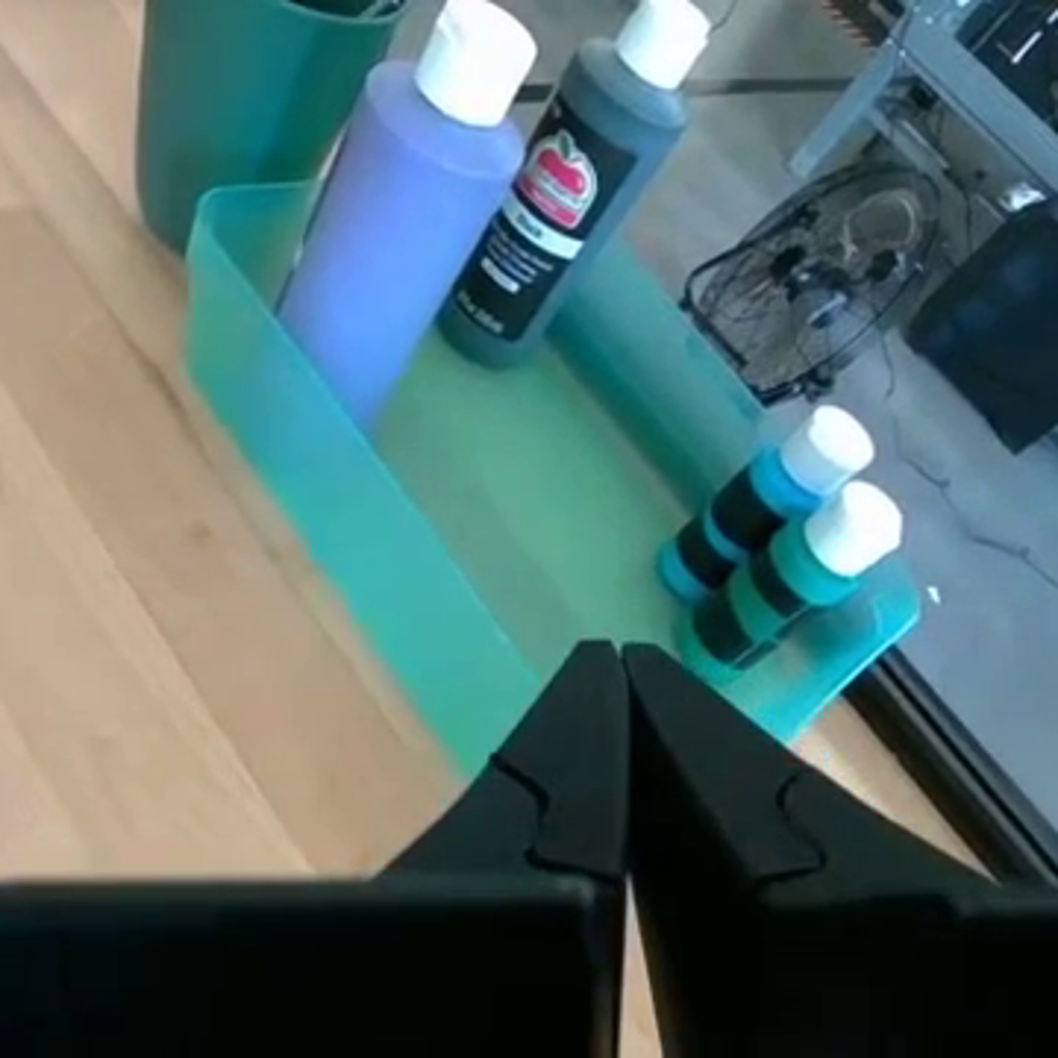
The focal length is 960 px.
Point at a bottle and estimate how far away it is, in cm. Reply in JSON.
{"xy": [427, 166], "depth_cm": 26.0}
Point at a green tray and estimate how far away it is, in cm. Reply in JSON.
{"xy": [486, 518], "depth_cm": 38.2}
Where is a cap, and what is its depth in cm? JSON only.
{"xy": [477, 54], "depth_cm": 25.5}
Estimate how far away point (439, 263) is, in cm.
29.3
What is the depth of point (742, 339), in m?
1.92
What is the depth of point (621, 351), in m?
0.44
